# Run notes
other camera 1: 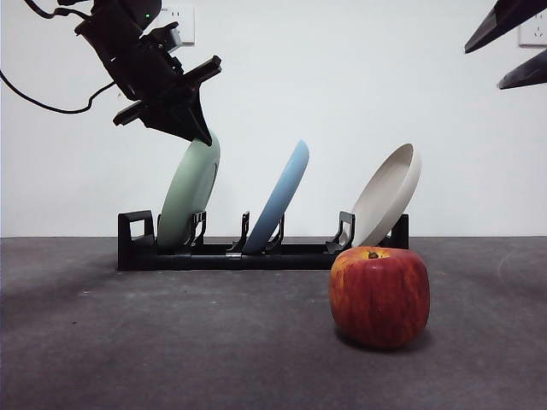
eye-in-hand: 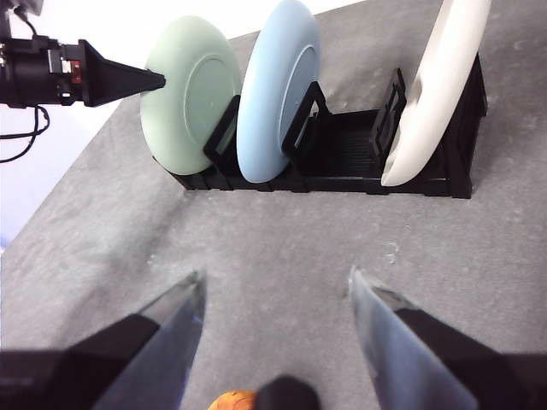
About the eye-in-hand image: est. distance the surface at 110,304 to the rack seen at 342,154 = 365 millimeters.
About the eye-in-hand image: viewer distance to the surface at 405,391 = 91 millimeters.
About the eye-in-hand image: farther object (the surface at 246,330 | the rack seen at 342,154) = The rack seen at 342,154.
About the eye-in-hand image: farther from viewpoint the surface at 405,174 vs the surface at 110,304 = The surface at 110,304.
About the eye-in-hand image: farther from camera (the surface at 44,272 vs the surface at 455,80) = The surface at 44,272.
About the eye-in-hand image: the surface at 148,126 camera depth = 436 millimeters.
